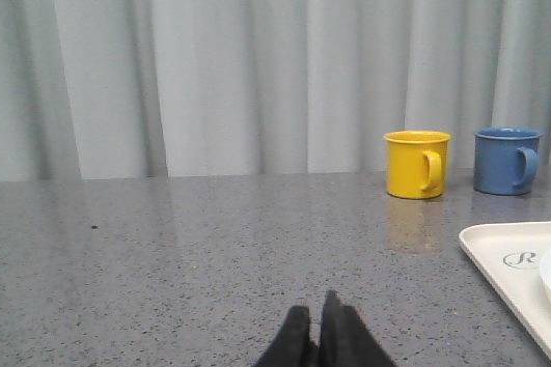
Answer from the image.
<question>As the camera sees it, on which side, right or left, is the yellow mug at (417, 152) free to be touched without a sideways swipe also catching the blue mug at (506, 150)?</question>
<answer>Left.</answer>
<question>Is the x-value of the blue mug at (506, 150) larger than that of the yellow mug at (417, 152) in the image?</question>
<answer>Yes.</answer>
